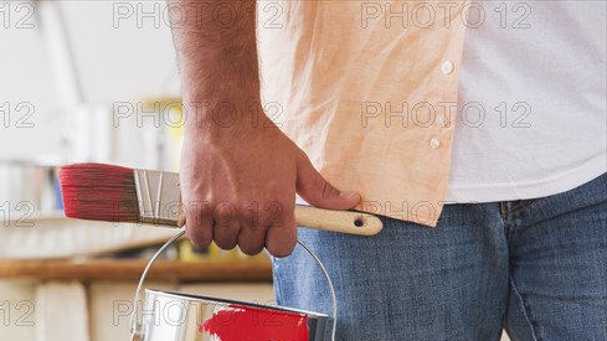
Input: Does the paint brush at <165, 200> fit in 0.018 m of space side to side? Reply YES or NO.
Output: NO.
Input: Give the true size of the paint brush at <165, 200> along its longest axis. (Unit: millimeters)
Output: That's around 261 mm.
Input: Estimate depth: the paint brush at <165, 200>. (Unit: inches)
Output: Approximately 45.9 in.
